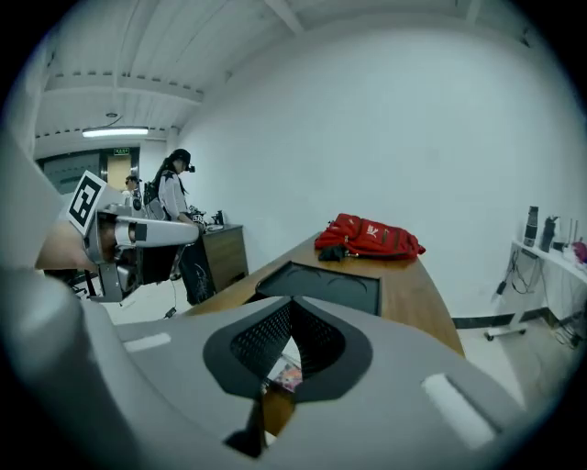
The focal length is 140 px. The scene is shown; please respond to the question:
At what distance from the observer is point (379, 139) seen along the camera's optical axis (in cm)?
67.8

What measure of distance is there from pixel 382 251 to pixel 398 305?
294 millimetres

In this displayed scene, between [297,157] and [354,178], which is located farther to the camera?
[297,157]

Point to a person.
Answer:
(174, 198)

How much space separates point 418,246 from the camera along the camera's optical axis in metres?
0.518

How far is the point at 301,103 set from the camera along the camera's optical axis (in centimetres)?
84.6

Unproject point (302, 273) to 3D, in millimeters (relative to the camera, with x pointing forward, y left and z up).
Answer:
(335, -19, -101)

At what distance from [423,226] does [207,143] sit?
2.490 meters

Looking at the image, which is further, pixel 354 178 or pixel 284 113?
pixel 284 113

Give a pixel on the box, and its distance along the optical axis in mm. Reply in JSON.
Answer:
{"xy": [321, 285], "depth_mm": 282}

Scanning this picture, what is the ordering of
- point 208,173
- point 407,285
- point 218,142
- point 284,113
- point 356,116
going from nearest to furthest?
point 407,285 → point 356,116 → point 284,113 → point 218,142 → point 208,173

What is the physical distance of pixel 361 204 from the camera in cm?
83.4

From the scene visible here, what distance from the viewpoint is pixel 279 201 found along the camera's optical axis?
3.817 feet

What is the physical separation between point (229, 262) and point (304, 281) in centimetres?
133.9

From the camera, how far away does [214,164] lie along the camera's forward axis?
1.550 metres

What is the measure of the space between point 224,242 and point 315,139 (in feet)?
4.072

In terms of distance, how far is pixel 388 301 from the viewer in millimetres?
284

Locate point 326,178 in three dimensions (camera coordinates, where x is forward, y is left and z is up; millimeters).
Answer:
(915, -220, 375)

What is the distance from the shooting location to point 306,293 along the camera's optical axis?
10.29 inches
